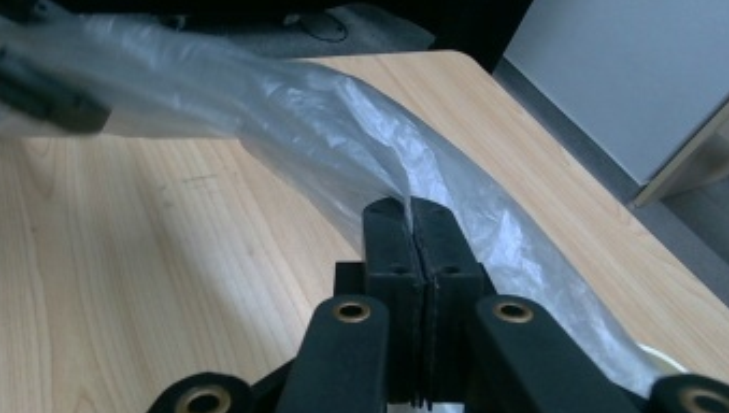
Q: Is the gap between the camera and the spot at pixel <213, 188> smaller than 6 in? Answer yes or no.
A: no
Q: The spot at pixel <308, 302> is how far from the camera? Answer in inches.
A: 12.0 in
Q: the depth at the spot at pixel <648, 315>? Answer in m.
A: 0.372 m
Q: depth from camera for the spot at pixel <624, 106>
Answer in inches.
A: 56.7 in
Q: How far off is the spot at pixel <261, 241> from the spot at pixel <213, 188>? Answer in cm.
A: 5.9 cm
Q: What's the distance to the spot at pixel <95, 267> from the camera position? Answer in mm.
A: 282 mm
